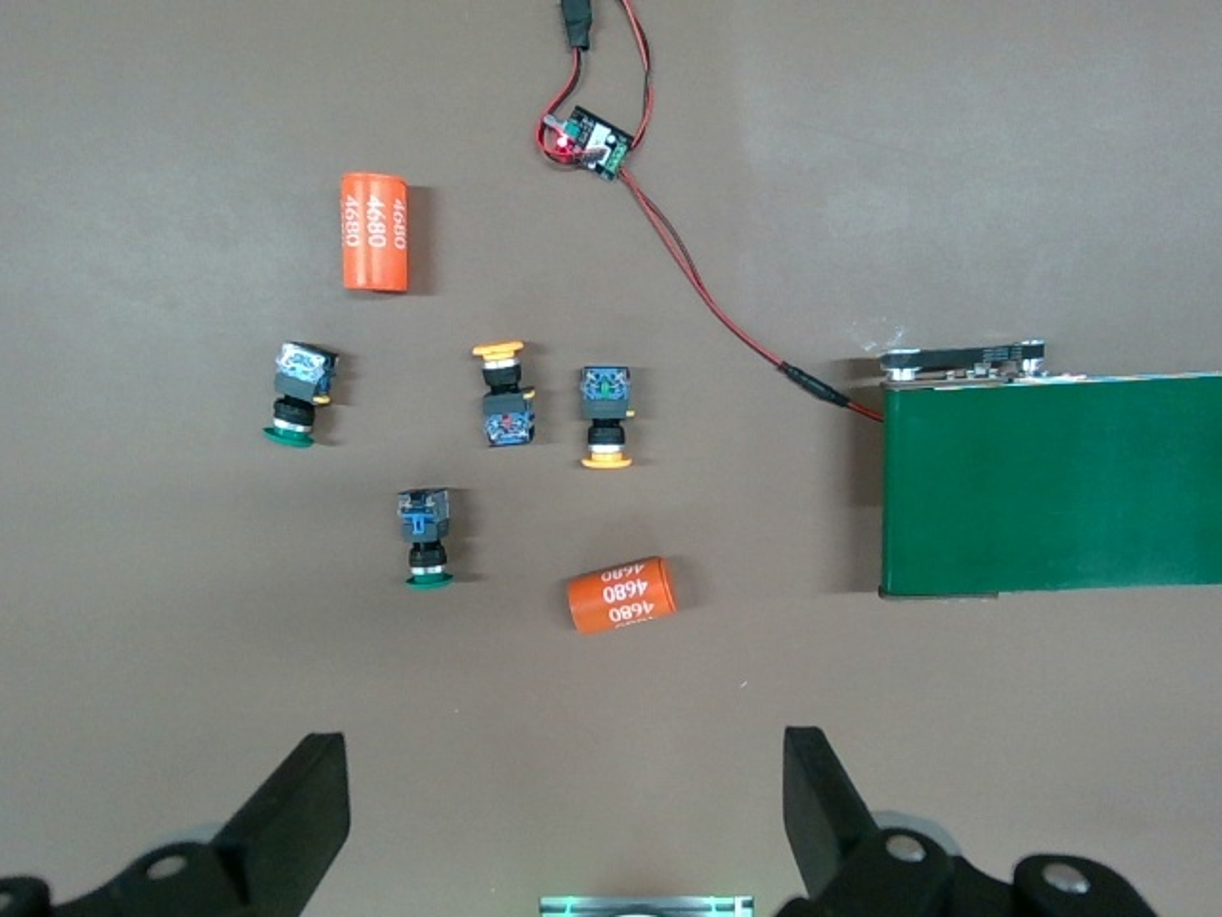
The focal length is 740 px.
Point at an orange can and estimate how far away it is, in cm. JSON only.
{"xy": [371, 199], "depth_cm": 52.5}
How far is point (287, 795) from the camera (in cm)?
12.3
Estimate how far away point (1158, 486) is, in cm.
50.5
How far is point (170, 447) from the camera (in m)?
0.612
